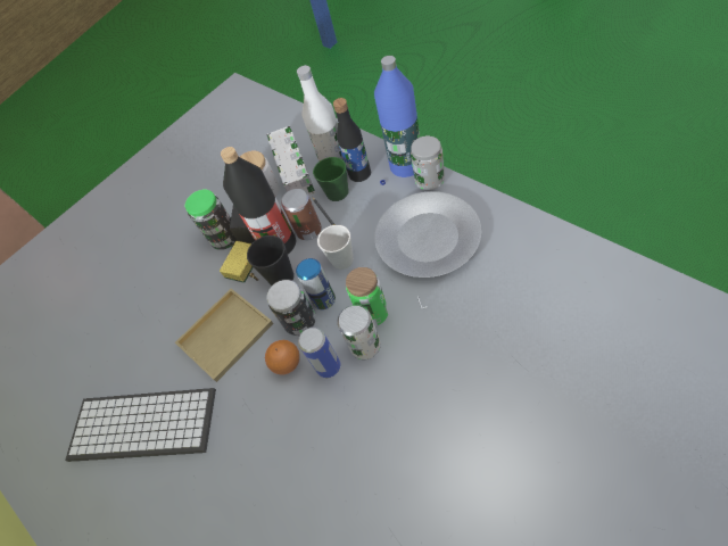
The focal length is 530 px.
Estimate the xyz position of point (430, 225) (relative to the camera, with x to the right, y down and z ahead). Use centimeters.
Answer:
(15.7, -11.1, 123.3)

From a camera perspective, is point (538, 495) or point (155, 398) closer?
point (538, 495)

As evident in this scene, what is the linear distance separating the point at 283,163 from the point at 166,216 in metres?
0.357

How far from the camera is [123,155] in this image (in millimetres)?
2648

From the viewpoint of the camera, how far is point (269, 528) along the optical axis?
945 millimetres

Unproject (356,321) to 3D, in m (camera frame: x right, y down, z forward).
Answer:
(-0.014, 0.091, 0.998)

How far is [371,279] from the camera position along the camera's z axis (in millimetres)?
1019

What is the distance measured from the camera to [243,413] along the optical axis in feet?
3.524

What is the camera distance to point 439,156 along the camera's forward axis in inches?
47.95

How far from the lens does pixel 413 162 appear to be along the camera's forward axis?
123.6 centimetres

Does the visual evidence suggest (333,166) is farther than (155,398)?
Yes

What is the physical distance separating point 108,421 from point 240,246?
47.2 cm

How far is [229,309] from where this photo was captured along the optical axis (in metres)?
1.216

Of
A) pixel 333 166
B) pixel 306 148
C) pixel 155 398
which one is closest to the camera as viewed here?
pixel 155 398

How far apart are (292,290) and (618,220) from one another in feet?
4.511

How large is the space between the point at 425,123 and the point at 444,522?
6.030 feet

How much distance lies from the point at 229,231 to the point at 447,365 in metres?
0.619

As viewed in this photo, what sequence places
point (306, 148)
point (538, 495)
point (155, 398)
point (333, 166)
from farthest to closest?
1. point (306, 148)
2. point (333, 166)
3. point (155, 398)
4. point (538, 495)

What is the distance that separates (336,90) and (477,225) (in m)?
1.674

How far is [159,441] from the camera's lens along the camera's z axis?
105.8cm

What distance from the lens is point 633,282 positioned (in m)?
1.063

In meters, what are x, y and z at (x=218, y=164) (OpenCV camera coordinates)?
(-0.410, -0.308, 1.497)
